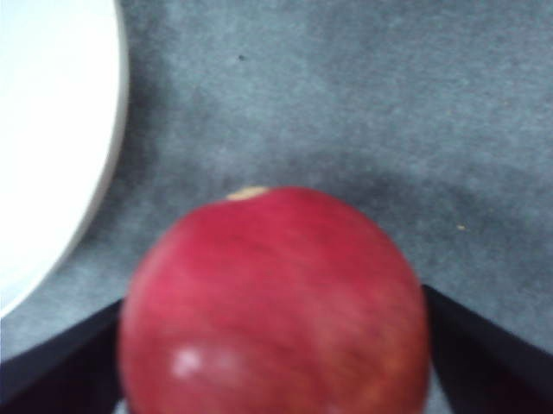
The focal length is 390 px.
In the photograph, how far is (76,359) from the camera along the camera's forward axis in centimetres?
8.2

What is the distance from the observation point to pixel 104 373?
91 mm

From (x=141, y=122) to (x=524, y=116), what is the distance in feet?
0.449

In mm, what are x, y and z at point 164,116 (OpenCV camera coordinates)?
(-46, -35, 152)

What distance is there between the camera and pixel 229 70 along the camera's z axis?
14.7 centimetres

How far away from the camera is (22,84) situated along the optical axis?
160mm

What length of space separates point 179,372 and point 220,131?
9.9 centimetres

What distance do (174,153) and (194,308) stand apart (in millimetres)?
91

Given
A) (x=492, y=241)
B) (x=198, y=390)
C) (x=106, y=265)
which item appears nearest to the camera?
(x=198, y=390)

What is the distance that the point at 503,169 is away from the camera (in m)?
0.130

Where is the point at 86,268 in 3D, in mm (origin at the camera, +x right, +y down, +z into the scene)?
(-79, 25, 157)

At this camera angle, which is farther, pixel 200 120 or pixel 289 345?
pixel 200 120

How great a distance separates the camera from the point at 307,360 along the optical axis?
2.63 inches

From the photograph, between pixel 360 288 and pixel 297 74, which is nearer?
pixel 360 288

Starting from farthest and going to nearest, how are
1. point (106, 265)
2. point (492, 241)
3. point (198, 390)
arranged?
point (106, 265), point (492, 241), point (198, 390)

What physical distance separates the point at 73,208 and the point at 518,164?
16.1 cm

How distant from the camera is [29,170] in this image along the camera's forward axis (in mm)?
158

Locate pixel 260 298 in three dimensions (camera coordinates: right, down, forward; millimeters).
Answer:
(-4, 17, 73)

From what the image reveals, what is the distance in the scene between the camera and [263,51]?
0.145 metres

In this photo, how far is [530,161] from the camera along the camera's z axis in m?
0.128

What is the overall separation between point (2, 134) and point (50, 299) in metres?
0.071
